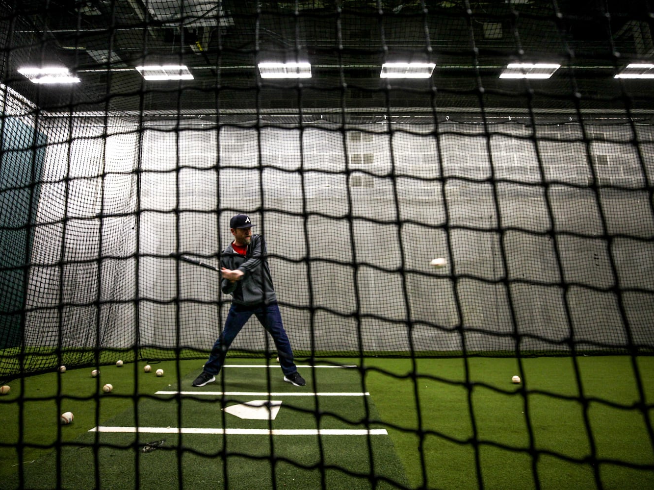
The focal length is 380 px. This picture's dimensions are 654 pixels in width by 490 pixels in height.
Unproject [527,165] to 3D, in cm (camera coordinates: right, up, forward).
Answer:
(314, 124, 603)

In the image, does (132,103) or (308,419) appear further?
(132,103)

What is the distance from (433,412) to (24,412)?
298 centimetres

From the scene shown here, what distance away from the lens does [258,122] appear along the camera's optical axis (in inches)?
72.0

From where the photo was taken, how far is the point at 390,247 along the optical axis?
18.7 feet

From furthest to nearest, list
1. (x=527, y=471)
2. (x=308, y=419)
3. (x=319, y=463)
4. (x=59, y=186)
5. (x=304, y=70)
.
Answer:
(x=304, y=70), (x=59, y=186), (x=308, y=419), (x=527, y=471), (x=319, y=463)

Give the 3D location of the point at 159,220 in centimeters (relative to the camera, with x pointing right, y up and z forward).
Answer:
(-267, 39, 612)

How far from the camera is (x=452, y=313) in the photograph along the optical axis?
230 inches

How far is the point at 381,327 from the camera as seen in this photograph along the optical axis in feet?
18.9

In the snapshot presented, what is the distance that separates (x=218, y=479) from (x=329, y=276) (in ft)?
13.7

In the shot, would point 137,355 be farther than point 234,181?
No

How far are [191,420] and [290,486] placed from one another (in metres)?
1.04

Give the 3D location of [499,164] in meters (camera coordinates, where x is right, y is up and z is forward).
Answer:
(2.68, 1.25, 5.98)

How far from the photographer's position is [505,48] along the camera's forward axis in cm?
520

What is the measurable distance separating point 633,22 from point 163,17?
220 inches

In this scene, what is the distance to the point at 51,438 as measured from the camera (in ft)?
7.42

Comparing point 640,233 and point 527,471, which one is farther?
point 640,233

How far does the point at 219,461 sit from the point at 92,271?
130 inches

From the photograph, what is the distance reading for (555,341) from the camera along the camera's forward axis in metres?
1.88

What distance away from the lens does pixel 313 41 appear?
489cm

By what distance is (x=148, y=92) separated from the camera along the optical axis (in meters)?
1.77

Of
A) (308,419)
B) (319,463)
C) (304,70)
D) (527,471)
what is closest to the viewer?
(319,463)

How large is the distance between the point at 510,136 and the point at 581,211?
5009 mm
